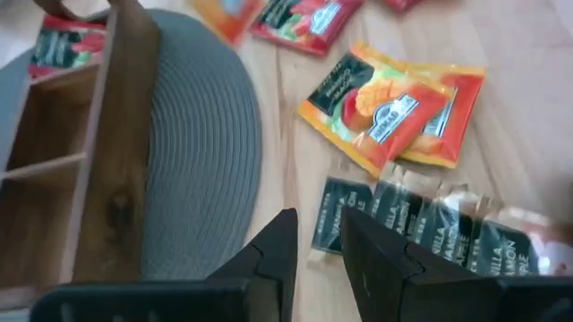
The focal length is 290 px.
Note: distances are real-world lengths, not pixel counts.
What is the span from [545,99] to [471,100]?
0.044 metres

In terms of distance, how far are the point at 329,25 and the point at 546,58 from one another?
140 mm

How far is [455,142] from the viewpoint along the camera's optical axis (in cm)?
15.8

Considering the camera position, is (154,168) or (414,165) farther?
(154,168)

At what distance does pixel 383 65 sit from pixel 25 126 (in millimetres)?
248

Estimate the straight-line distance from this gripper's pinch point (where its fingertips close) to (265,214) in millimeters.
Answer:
78

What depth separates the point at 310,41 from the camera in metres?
0.220

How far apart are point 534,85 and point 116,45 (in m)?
0.278

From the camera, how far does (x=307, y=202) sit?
0.179 metres

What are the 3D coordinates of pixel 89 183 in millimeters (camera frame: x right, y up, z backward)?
(-115, -11, -165)

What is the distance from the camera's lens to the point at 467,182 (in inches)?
6.24

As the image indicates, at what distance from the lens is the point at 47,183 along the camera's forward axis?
0.647 feet

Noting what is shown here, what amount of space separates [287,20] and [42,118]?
20.0 centimetres

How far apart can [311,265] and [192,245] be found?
78 millimetres

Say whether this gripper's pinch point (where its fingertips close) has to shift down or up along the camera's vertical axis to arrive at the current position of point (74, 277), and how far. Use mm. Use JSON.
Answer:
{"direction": "down", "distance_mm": 39}

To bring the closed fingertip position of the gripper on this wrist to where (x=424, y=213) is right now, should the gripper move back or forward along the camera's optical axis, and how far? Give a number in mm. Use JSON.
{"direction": "forward", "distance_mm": 31}

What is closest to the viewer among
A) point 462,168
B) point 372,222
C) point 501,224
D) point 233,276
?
point 233,276

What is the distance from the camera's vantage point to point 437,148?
0.521ft

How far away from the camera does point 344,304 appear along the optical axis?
152mm

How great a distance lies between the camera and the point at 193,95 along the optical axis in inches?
9.29

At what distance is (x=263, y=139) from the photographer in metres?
0.204

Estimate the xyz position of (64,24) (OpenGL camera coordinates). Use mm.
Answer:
(-180, 112, -230)

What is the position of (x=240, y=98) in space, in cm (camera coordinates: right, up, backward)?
(-3.7, 5.0, -22.2)

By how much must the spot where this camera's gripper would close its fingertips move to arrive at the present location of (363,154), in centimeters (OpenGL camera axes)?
(3.4, 2.5, -6.3)

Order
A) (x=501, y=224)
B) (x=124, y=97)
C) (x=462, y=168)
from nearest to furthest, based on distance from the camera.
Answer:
(x=501, y=224)
(x=462, y=168)
(x=124, y=97)

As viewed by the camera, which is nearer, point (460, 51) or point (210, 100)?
point (460, 51)
